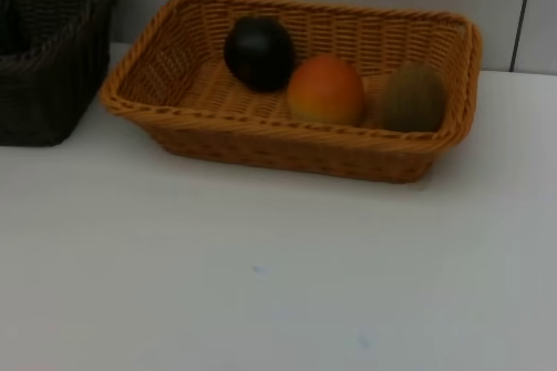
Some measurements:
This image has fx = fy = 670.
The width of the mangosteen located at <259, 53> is six centimetres.
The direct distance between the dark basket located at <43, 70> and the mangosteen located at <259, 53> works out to seventeen centimetres.
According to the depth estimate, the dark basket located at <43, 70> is fifty-three centimetres from the camera.
